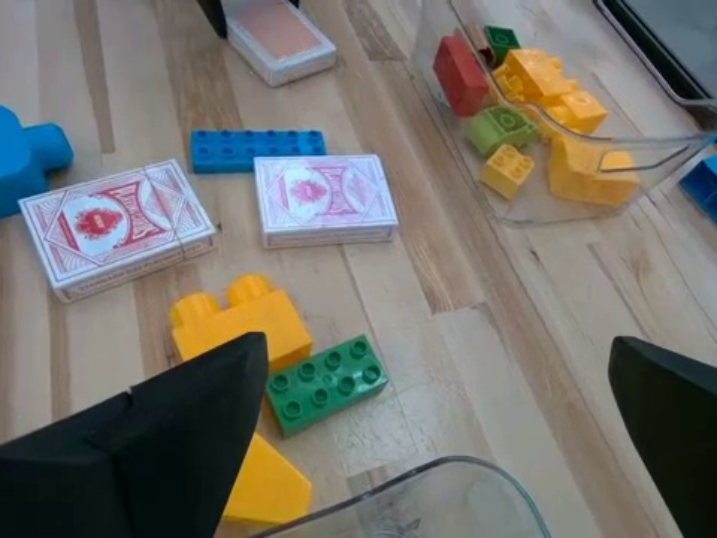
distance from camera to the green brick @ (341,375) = 27.4 cm
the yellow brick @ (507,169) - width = 3.3 cm
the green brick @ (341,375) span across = 3.3 cm
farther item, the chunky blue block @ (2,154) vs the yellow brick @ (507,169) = the yellow brick
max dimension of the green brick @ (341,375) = 6.4 cm
